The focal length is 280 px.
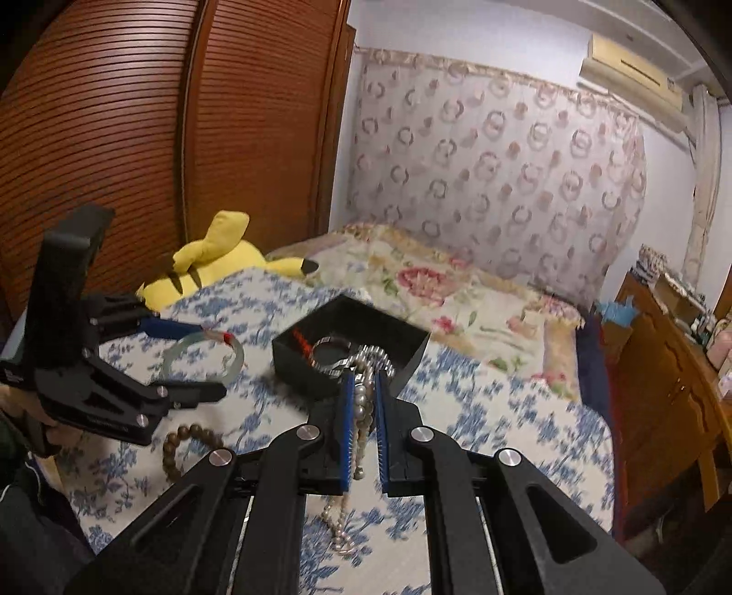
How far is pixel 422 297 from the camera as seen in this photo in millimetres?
1068

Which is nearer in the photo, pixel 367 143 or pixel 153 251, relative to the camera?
pixel 153 251

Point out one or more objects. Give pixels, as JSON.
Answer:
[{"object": "pearl necklace", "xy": [362, 412]}]

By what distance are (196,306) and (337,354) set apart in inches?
9.66

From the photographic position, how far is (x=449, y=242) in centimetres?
207.3

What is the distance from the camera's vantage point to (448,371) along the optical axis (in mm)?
352

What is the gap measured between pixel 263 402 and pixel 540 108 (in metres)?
2.213

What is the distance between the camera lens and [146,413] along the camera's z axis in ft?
0.368

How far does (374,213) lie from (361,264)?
1.229 metres

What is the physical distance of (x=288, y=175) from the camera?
1.129 metres

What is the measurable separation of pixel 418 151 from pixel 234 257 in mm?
1734

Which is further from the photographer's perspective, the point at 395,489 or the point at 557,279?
the point at 557,279

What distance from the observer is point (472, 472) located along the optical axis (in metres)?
0.066

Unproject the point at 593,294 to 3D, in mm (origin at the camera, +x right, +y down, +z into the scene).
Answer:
(1705, -103, 1593)

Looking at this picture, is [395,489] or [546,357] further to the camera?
[546,357]

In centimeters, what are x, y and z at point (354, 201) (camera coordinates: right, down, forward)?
(-8.6, -92.4, 230.1)

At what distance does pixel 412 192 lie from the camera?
6.664 ft

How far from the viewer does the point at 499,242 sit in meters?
1.880
